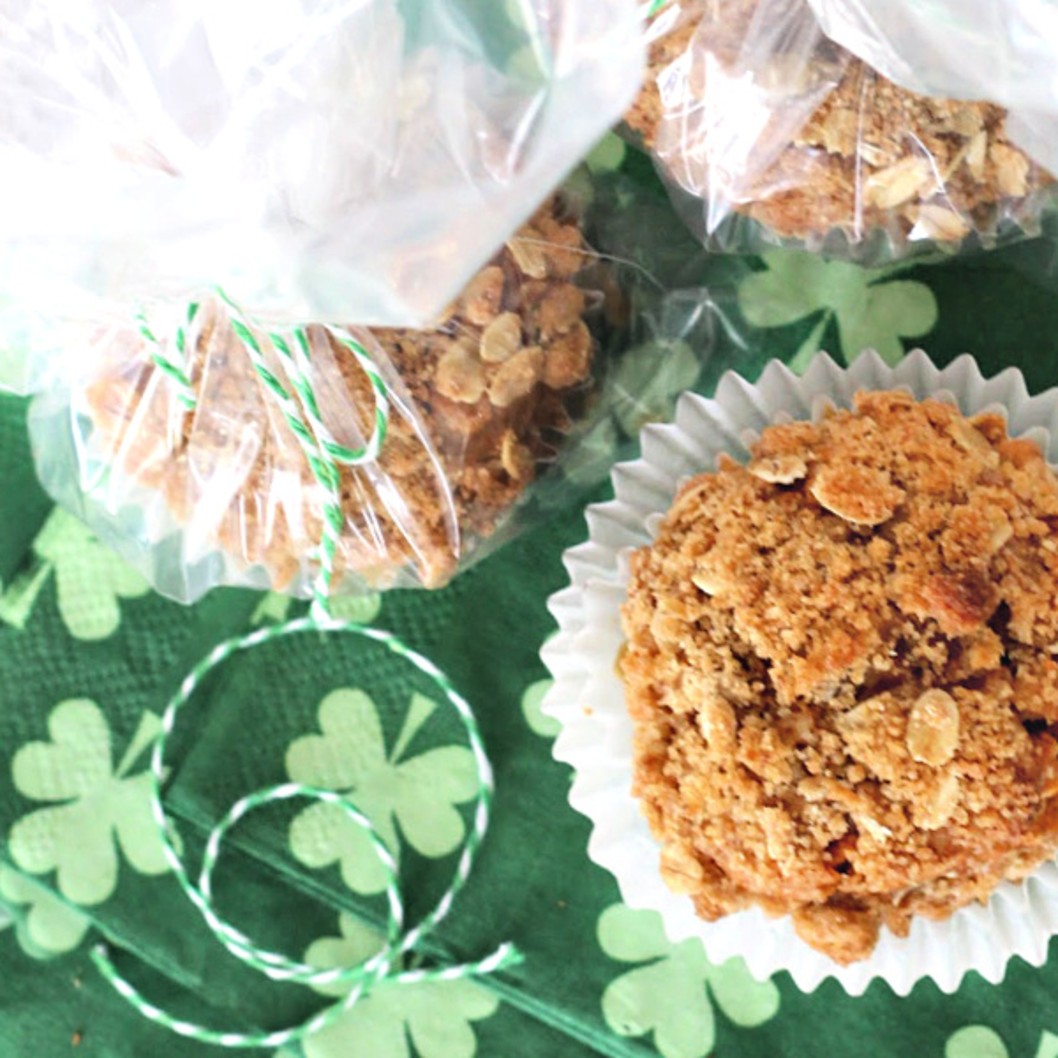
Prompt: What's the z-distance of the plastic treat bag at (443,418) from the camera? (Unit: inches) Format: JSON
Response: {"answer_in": 8.6}

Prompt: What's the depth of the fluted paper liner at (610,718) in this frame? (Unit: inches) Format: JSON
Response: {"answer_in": 9.2}

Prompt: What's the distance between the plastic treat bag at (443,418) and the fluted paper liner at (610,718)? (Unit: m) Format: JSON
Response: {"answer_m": 0.043}

